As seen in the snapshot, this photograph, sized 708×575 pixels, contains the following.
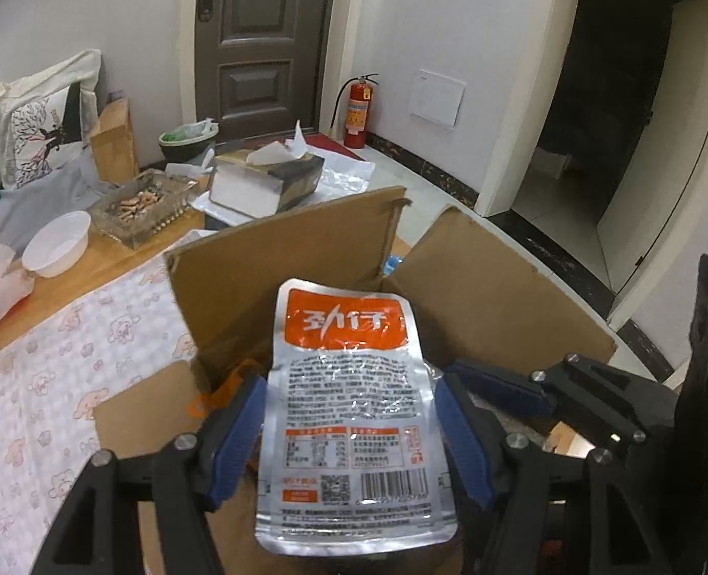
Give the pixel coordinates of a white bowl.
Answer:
(58, 243)

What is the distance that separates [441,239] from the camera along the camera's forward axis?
20.1 cm

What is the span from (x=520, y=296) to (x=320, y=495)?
0.15m

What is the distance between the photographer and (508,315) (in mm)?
172

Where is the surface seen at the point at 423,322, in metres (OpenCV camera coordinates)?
(0.045, 0.022, 0.200)

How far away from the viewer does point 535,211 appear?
1688 millimetres

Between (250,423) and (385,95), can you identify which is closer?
(250,423)

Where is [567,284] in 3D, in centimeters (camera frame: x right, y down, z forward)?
(101.0, -2.1, 123.7)

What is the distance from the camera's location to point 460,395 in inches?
3.98

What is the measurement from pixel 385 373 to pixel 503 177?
154.3 centimetres

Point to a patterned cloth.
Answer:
(19, 402)

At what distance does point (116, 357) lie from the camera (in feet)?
0.84

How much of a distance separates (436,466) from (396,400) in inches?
1.26

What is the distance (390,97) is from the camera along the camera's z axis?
1.67 metres

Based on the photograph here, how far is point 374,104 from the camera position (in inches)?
70.38

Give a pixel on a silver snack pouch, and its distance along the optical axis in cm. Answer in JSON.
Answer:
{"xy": [347, 412], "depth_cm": 11.4}

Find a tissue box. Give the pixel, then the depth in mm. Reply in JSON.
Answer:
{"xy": [265, 181], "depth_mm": 341}

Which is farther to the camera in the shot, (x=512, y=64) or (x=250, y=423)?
(x=512, y=64)

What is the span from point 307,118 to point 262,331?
2250 mm

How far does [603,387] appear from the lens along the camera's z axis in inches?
4.54

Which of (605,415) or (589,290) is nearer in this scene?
(605,415)

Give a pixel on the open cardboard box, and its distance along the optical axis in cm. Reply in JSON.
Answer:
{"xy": [291, 258], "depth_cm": 15.3}
